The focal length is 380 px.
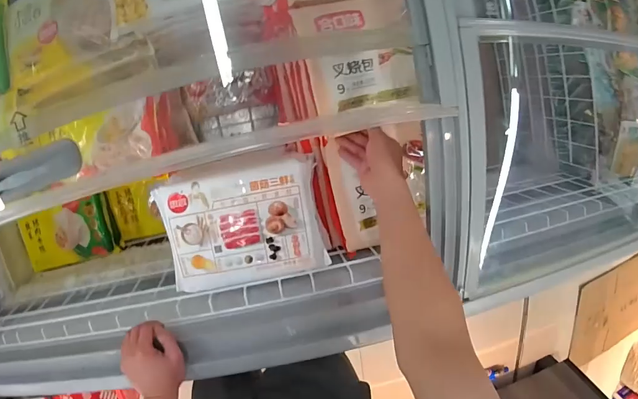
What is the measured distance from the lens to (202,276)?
56.9 cm

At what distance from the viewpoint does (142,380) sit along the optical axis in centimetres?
43.5

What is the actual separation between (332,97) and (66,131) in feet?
1.52

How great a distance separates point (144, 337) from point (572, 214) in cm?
77.1

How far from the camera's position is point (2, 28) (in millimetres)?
471

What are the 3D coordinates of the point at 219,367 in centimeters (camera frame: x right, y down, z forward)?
(-14.6, 24.8, 51.3)

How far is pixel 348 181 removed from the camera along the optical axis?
629 millimetres

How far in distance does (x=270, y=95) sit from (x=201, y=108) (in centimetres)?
17.7

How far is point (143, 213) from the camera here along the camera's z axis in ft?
3.12

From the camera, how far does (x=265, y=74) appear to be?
0.89m

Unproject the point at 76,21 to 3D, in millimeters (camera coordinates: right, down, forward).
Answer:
(-391, -315, 494)

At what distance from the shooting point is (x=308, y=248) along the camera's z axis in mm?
590

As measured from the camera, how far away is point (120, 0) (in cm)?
46.2

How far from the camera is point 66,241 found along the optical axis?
0.84 m

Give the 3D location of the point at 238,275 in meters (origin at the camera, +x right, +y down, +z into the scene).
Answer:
(-0.124, 0.117, 0.576)

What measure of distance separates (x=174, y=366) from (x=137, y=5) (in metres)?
0.53
